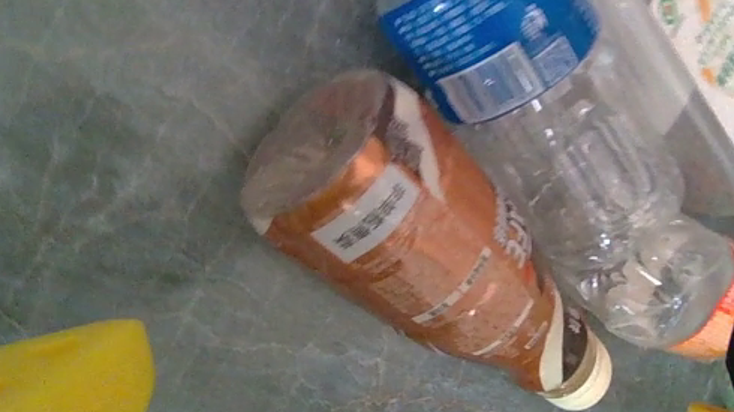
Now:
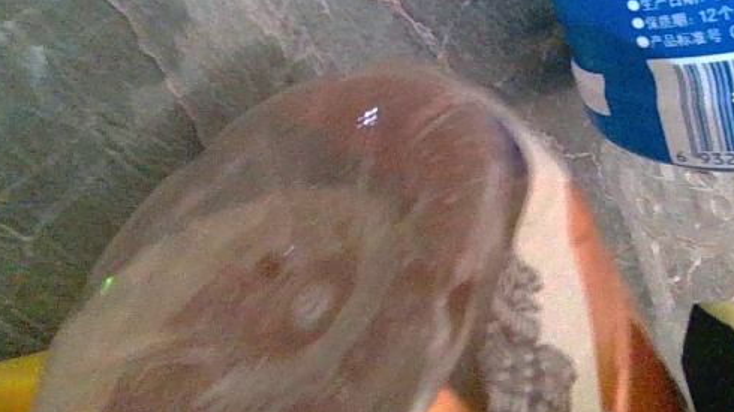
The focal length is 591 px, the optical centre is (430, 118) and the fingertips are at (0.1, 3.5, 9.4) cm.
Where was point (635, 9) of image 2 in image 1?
[422, 61]
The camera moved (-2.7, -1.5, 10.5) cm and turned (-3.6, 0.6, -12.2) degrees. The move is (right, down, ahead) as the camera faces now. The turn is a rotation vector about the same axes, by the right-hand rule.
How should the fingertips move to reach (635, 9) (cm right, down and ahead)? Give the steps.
Same point in image 1: (422, 61)
Lens distortion: small
With the camera's turn undone = (422, 61) rotated by (3.6, -0.6, 12.2) degrees = (432, 22)
Disparity in x = 432 - 635 = -203 px
Pixels from centre = 432 - 430 = 2 px
Depth = (focal length · move right - pixels from centre · move ahead) / disparity = (591 · (-2.7) - 2 · 10.5) / (-203) = (-1595.7 - 21) / (-203) = -1616.7 / (-203) = 8.0 cm
Right of the camera = (x - centre x) · depth / focal length = (635 - 430) · 8.0 / 591 = 2.8 cm
Down from the camera = (y - centre y) · depth / focal length = (9 - 118) · 8.0 / 591 = -1.5 cm
Offset = (right, down, depth) - fingertips = (2.8, -1.5, 8.0) - (0.1, 3.5, 9.4) = (2.7, -5.0, -1.4) cm
Is that point where the fingertips would close? no
